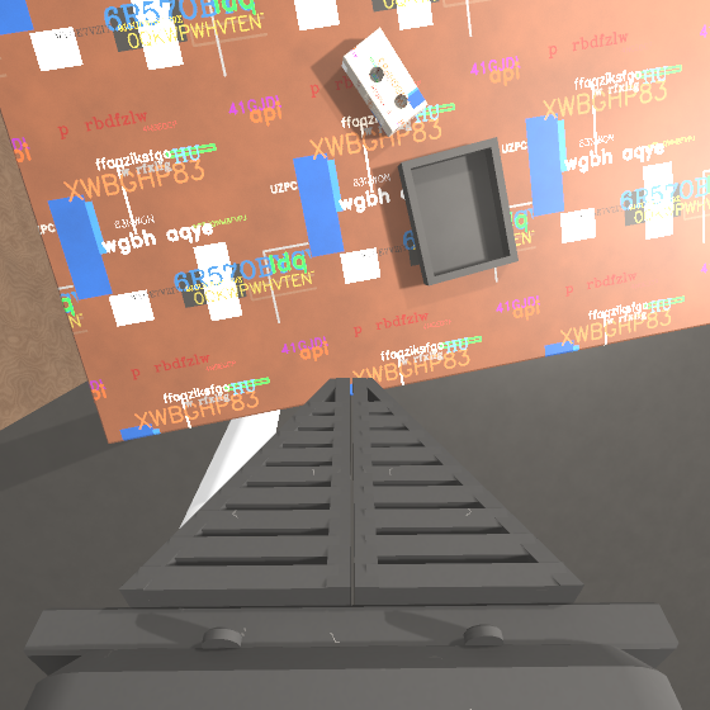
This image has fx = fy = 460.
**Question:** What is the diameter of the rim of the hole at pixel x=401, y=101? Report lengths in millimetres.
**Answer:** 11 millimetres.

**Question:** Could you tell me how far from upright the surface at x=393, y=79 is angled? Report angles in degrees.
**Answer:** 90 degrees.

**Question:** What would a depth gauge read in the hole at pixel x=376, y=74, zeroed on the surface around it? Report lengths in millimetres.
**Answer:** 17 millimetres.

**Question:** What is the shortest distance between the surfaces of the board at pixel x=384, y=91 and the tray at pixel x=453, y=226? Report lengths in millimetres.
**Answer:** 24 millimetres.

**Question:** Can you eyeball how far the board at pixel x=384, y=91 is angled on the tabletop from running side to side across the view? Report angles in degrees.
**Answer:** 53 degrees.

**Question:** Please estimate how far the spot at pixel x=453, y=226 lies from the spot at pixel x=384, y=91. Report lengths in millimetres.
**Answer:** 121 millimetres.

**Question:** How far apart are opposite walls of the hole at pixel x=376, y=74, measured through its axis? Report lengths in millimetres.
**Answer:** 12 millimetres.

